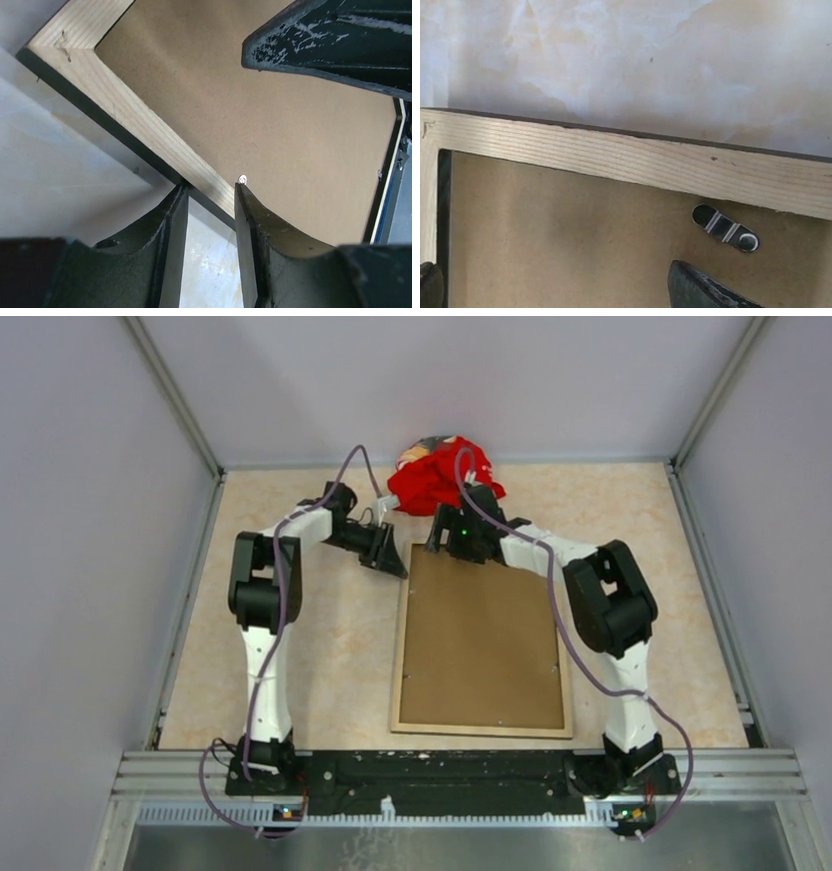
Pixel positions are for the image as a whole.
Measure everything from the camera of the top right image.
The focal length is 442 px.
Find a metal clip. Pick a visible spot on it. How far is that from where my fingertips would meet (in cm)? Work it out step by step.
Where the fingertips would meet: pixel (555, 270), depth ~ 14.9 cm
Metal clip: pixel (725, 227), depth ~ 14.1 cm
Forward = object depth - fingertip depth = 14.1 - 14.9 = -0.8 cm
Right of the fingertips ~ 5.5 cm
Down from the fingertips ~ -1.5 cm
Straight-line distance = sqrt(forward**2 + right**2 + down**2) = sqrt((-0.8)**2 + 5.5**2 + (-1.5)**2) = 5.8 cm
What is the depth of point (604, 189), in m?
0.159
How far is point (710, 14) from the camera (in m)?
0.141
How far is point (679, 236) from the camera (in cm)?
15.0
